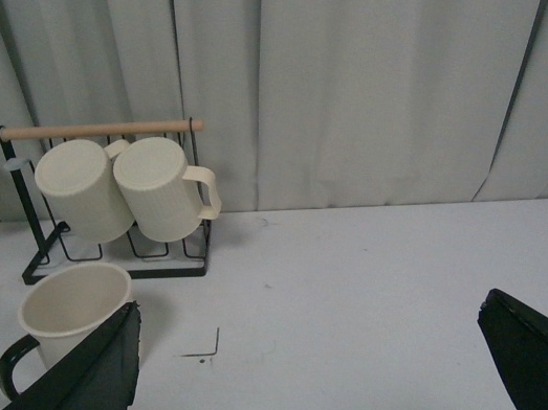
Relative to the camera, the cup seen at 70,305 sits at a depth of 39.2 cm.
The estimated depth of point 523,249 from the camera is 56.0 cm.
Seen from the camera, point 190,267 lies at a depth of 52.1 cm.
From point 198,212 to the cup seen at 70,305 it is 16.3 cm.
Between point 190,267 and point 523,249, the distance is 43.9 cm.
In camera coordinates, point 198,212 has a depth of 47.3 cm.
